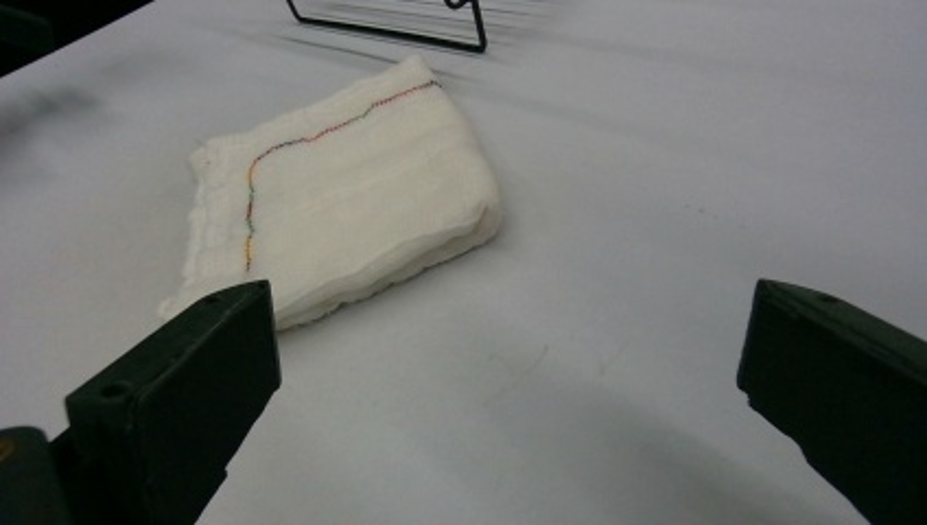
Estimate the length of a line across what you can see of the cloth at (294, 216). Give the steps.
Physical span ≈ 13.5 cm
Edge pixels: (185, 262), (477, 140)
Span in pixels = √((477 - 185)² + (262 - 140)²) = 316 px
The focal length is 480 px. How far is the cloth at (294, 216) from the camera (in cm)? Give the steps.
Depth = focal length × physical span / span in pixels = 480 × 13.5 / 316 = 20.5 cm
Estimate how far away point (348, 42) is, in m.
0.343
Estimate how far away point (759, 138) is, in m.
0.192
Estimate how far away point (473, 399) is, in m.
0.149
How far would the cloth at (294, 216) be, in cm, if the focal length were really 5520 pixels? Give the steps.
Depth = focal length × physical span / span in pixels = 5520 × 13.5 / 316 = 235.8 cm
